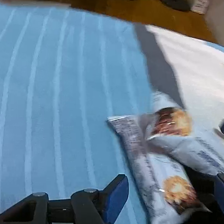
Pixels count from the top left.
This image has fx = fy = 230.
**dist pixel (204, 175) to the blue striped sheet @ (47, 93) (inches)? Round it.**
That's roughly 6 inches.

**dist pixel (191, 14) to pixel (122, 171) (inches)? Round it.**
That's roughly 59 inches.

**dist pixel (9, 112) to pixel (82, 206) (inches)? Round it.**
That's roughly 5 inches.

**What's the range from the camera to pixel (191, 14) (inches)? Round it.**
About 56 inches.

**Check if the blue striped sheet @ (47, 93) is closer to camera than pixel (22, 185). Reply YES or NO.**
NO.

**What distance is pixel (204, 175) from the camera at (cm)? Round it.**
The depth is 15 centimetres.

